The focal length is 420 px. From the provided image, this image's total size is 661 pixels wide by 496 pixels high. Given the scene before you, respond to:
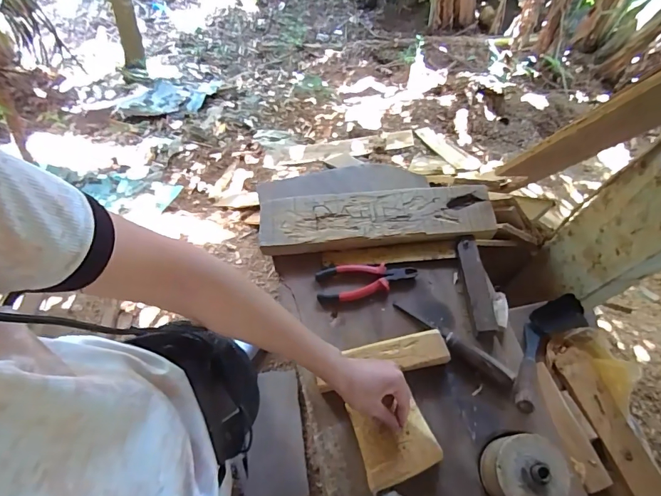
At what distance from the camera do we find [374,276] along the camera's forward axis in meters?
0.77

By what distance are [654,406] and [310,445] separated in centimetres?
122.1

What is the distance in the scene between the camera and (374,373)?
57.7cm

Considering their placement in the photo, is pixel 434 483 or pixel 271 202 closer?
pixel 434 483

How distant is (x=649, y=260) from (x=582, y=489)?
38.6cm

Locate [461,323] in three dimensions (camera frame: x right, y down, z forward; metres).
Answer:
(0.238, 0.136, 0.732)

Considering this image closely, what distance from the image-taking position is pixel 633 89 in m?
0.67

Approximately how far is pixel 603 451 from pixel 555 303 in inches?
11.05

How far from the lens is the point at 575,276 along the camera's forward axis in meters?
0.85

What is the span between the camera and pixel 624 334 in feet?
5.07

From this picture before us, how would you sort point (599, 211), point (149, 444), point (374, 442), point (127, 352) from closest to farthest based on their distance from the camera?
point (149, 444)
point (127, 352)
point (374, 442)
point (599, 211)

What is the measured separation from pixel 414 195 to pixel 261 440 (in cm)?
94.1

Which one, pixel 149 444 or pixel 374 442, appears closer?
pixel 149 444

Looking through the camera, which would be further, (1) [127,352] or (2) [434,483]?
(2) [434,483]

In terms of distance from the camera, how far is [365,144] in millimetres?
2710

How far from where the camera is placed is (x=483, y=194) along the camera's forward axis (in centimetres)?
82.5

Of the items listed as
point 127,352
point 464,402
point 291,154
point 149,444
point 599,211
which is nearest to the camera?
point 149,444

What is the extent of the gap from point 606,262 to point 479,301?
259 mm

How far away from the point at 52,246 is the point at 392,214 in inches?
23.27

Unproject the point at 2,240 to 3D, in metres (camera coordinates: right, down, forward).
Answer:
(-0.209, -0.005, 0.284)

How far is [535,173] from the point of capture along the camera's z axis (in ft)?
3.54

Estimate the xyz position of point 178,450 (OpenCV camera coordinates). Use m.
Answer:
(-0.151, 0.204, 0.431)

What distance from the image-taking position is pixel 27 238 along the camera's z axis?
29.6 cm
